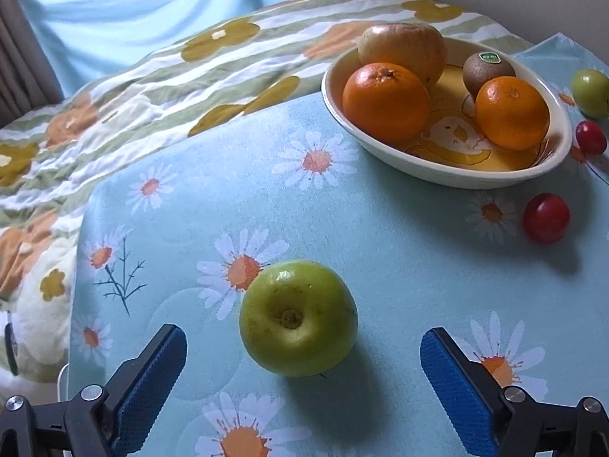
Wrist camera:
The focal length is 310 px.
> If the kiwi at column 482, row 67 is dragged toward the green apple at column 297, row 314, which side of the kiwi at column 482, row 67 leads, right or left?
left
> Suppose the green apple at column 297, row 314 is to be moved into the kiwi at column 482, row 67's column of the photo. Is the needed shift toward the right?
yes
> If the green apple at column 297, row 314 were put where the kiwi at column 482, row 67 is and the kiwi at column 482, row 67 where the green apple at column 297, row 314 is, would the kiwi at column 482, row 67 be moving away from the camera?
no
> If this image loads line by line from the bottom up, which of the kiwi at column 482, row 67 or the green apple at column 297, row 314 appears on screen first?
the green apple
